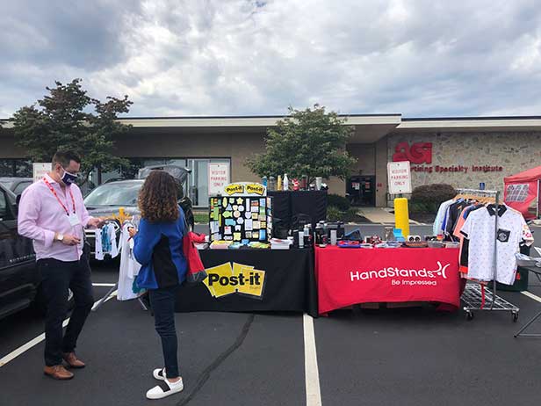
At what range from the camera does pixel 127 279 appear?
4.70 meters

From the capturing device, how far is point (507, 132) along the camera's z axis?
2327 centimetres

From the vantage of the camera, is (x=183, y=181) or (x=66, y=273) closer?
(x=66, y=273)

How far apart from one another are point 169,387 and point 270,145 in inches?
601

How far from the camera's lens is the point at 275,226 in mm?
5938

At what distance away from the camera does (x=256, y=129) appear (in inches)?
820

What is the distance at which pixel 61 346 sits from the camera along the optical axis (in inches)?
132

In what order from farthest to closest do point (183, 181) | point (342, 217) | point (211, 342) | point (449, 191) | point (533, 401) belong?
point (449, 191)
point (342, 217)
point (183, 181)
point (211, 342)
point (533, 401)

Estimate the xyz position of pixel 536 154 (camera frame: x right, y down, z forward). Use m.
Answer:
(16.14, -2.96, 23.47)

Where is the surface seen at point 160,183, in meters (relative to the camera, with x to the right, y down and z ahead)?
(-0.83, -0.15, 2.90)

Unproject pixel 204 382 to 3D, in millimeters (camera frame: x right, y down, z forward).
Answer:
(-558, 1512, 3254)

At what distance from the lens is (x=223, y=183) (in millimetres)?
11273

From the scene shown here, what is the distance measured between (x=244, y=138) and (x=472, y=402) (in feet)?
65.3

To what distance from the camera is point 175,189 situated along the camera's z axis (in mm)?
2967

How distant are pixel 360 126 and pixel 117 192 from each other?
1396 centimetres

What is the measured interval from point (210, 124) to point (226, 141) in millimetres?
2476

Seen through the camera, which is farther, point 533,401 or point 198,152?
point 198,152

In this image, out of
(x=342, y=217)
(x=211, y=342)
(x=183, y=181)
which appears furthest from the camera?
(x=342, y=217)

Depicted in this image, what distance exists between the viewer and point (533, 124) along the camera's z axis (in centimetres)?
2120

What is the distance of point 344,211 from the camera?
63.5ft

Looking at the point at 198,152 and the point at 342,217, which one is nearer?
the point at 342,217

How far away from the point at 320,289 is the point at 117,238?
3.01m

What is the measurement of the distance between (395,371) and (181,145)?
20103 mm
